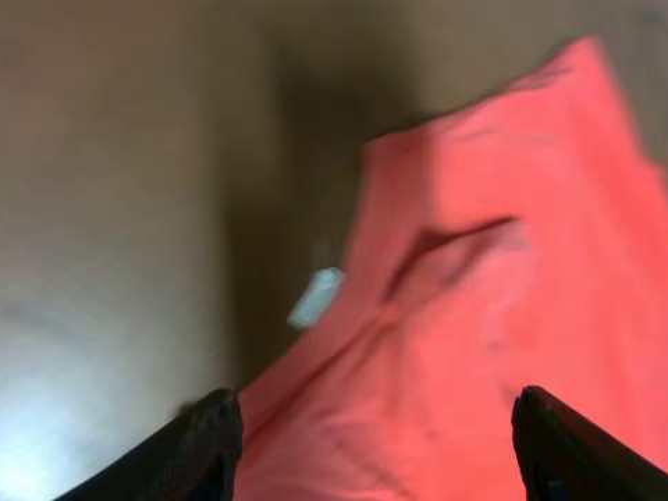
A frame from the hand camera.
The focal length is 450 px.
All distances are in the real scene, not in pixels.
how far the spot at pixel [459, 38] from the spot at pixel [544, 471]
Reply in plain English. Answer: Roughly 28.8 cm.
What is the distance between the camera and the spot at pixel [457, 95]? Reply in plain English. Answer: Maybe 29.3 cm.
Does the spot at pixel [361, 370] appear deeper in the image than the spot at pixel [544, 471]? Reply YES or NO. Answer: YES.
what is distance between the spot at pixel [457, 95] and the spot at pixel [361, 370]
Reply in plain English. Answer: 18.7 cm or so.
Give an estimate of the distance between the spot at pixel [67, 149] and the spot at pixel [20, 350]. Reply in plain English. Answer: Estimated: 9.1 cm.
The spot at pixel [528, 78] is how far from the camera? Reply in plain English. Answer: Looks like 31.3 cm.
